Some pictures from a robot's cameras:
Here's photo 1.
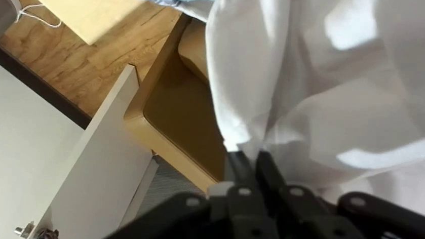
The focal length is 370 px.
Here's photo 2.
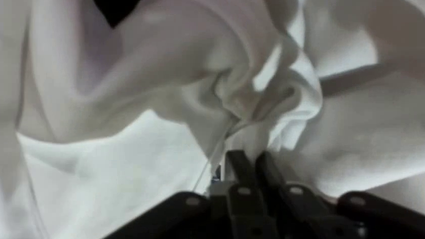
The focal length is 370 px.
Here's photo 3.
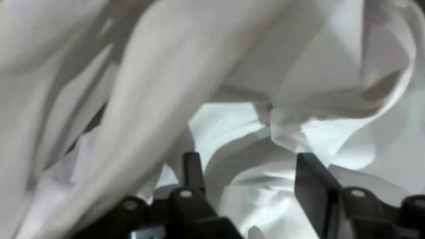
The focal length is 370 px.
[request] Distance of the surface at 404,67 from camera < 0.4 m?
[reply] Yes.
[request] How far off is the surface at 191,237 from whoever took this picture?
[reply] 0.09 m.
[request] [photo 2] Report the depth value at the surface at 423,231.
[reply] 0.11 m.
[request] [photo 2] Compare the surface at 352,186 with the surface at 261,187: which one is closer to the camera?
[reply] The surface at 261,187.
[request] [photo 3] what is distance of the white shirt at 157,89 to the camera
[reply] 0.12 m.
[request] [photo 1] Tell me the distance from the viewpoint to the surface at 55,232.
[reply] 1.47 m.
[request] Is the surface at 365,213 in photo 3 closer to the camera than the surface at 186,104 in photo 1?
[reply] Yes.
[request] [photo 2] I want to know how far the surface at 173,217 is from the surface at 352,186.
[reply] 0.10 m.
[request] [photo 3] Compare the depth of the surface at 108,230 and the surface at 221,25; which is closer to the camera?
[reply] The surface at 108,230.
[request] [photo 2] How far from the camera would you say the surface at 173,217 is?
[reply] 0.11 m.
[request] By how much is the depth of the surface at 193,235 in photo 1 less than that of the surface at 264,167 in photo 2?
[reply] 0.04 m.
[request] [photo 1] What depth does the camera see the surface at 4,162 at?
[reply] 2.09 m.
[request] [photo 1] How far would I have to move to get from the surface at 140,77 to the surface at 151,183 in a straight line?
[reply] 1.03 m.
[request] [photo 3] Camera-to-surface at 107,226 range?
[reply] 0.10 m.
